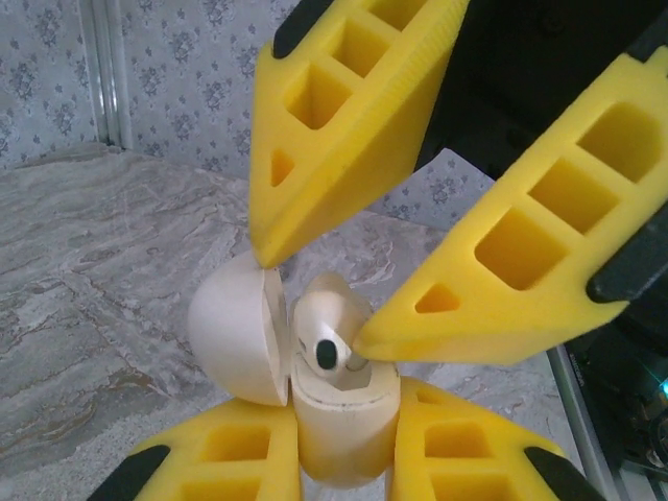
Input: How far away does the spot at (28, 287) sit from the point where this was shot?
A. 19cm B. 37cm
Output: B
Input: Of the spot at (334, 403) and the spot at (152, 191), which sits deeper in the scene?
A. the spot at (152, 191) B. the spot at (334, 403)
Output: A
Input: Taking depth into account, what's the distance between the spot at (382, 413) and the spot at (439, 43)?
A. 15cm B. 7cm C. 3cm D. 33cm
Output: B
